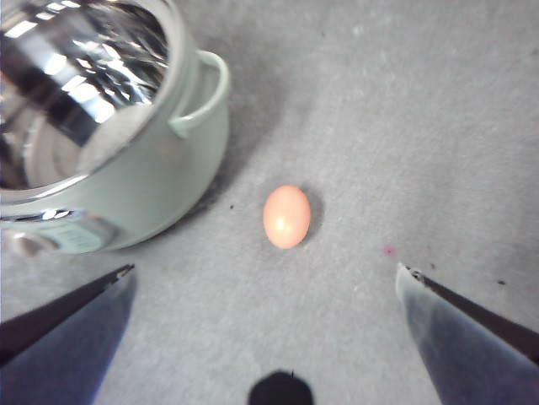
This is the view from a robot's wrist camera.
the depth at the small reddish-brown egg?
[a] 162 mm
[b] 329 mm
[b]
Tell me if the small reddish-brown egg is wider than 80 mm.
[a] No
[b] Yes
[a]
